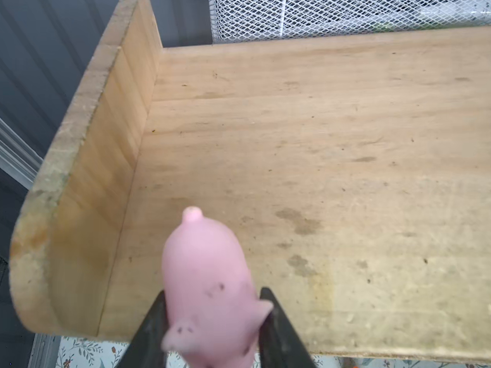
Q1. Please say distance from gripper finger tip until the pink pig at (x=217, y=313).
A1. Around 0.016 m

